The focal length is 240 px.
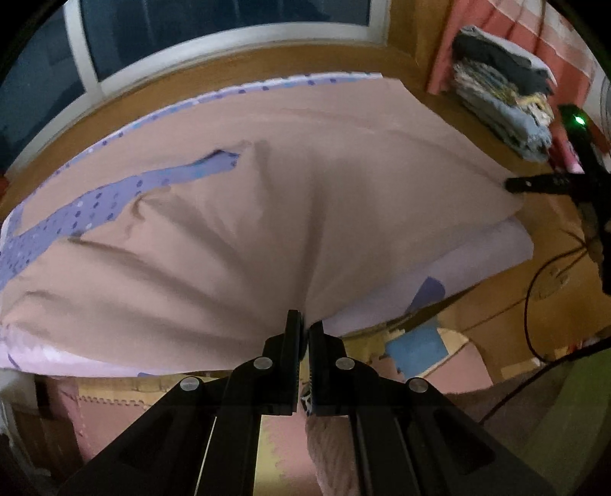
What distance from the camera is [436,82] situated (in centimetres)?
35.5

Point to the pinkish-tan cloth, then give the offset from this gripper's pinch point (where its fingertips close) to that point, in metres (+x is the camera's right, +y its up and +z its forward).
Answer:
(267, 214), offset (-0.030, 0.073, 0.068)

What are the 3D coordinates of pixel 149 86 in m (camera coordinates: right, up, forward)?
(-0.271, 0.303, 0.261)

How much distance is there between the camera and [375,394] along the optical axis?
62 millimetres

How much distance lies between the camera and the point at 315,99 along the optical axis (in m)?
0.297

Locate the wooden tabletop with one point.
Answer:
[497, 282]

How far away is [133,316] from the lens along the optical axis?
0.158 metres

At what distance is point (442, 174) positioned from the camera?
229 mm

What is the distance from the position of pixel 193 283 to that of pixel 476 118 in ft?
2.032

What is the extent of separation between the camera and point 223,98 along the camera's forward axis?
31.6 centimetres

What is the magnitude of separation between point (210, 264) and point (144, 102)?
371mm

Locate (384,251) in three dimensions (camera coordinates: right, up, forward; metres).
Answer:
(0.065, 0.006, 0.180)

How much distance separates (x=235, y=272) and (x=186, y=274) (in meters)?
0.043

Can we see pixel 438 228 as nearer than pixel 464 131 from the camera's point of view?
Yes

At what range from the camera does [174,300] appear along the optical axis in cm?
16.2

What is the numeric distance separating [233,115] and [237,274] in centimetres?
24.9

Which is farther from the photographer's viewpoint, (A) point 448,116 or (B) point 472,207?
(A) point 448,116

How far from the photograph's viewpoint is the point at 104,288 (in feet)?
0.532

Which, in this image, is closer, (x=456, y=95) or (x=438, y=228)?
(x=438, y=228)
